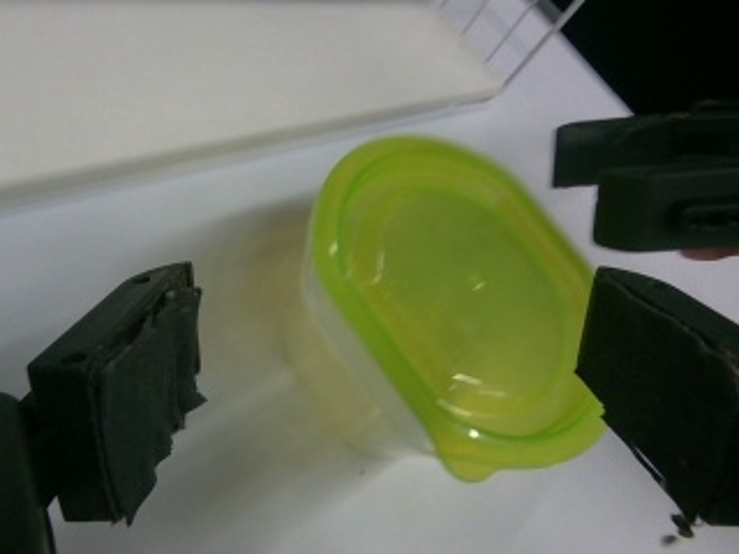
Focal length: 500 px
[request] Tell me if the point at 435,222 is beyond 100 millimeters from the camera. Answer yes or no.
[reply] Yes
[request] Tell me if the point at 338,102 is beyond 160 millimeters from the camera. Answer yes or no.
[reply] Yes
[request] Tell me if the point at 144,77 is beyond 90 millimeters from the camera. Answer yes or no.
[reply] Yes
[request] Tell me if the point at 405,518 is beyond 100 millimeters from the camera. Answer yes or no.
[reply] Yes
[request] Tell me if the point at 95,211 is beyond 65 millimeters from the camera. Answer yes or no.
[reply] Yes
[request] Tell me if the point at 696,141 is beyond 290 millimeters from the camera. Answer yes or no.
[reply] No
